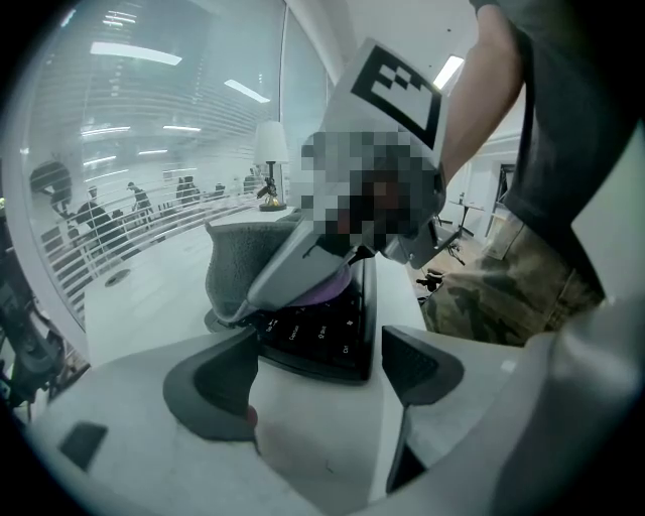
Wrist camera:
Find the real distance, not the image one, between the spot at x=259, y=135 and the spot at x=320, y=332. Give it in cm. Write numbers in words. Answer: seventy-one centimetres
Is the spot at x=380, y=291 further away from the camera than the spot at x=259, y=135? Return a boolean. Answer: false
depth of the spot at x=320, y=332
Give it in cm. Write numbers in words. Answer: eleven centimetres
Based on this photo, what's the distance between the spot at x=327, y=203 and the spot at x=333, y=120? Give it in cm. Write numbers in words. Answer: five centimetres
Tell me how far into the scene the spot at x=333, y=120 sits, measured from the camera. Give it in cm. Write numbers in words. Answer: eight centimetres
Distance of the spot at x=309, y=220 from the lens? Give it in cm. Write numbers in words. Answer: ten centimetres
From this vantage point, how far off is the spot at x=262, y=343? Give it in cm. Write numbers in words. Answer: ten centimetres
